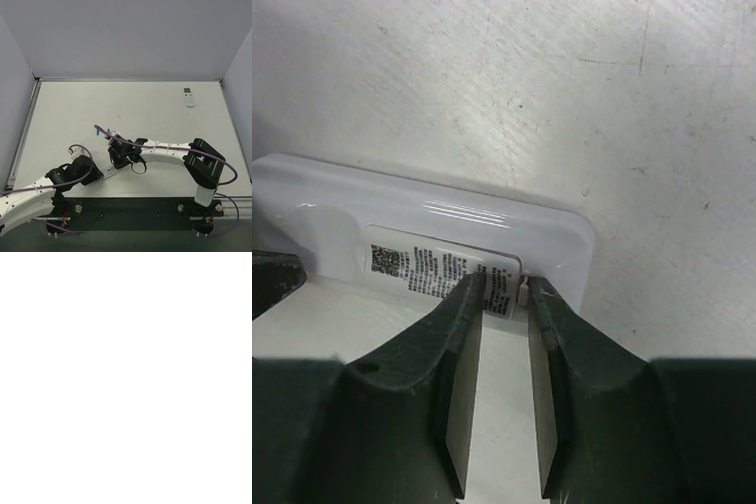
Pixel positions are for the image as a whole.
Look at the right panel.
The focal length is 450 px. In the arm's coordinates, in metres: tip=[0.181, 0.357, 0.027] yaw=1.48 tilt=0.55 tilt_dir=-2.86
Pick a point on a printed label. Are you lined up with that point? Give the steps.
Printed label: at (436, 269)
Spot straight below the gripper: (503, 285)
Gap right in the picture ≈ -0.023 m
Gap up in the picture ≈ 0.004 m
Picture right, in the arm's axes = (cos(yaw), sin(yaw)) = (cos(1.48), sin(1.48)) = (0.091, 0.996)
Picture up, in the arm's axes = (-sin(yaw), cos(yaw)) = (-0.996, 0.091)
Move = gap right × picture right + gap up × picture up = -0.023 × (0.091, 0.996) + 0.004 × (-0.996, 0.091) = (-0.006, -0.023) m
Target = tip + move = (0.181, 0.357) + (-0.006, -0.023) = (0.175, 0.334) m
Distance to move = √((-0.006)² + (-0.023)²) = 0.024 m
Lined up (within 0.02 m)? 0.024 ≥ 0.02, so no
